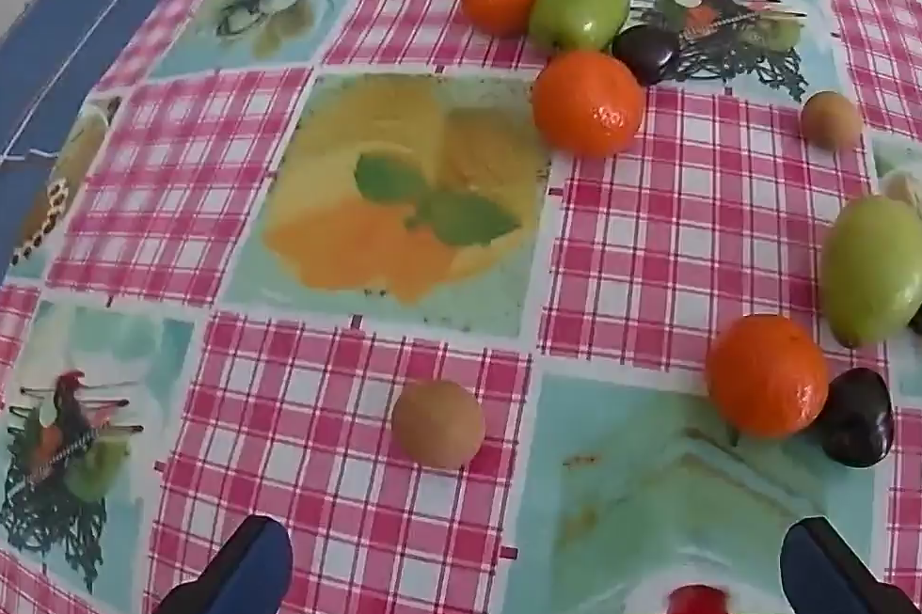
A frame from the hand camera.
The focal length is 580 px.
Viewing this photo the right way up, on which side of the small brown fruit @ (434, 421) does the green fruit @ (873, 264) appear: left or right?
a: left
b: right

b

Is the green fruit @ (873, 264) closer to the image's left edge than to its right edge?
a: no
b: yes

a

